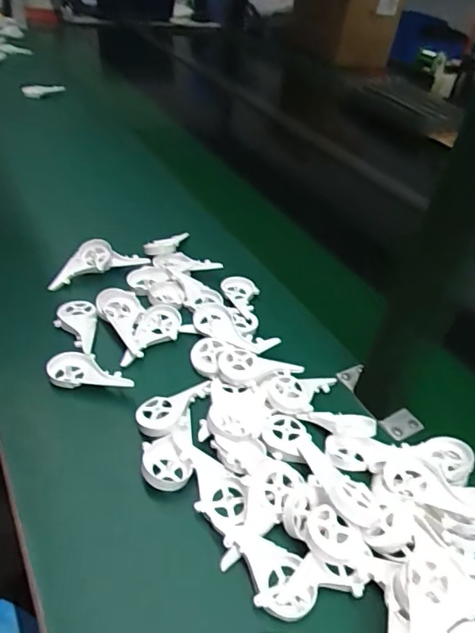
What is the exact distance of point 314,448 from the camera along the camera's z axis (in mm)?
462

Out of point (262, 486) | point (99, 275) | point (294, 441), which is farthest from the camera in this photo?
point (99, 275)

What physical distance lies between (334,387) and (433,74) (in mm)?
1356

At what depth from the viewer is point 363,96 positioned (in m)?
1.447

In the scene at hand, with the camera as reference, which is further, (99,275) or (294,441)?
(99,275)

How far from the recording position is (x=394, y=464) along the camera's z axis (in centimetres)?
44.1

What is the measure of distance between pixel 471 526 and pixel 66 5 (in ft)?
6.668

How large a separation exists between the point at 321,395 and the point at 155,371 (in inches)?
7.14

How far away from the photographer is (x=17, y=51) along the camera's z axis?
1.310m

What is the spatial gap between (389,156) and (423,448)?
1.052m

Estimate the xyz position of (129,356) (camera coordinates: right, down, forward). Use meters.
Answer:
(-0.118, 0.043, 0.525)

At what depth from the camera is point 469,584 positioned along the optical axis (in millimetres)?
355

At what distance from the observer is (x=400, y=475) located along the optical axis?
0.436 meters

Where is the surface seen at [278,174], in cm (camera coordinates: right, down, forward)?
(15.7, -53.7, 182.6)

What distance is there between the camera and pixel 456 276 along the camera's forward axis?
1452mm

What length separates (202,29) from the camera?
1.822 metres

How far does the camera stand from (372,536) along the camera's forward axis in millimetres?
393

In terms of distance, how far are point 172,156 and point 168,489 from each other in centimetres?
85.2

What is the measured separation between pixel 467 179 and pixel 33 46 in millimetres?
1230

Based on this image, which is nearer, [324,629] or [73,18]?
[324,629]

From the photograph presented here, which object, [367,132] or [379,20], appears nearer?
[367,132]

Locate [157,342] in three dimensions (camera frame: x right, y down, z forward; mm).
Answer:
(-92, 30, 553)

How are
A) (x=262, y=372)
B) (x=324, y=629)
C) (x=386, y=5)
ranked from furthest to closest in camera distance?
(x=386, y=5), (x=262, y=372), (x=324, y=629)
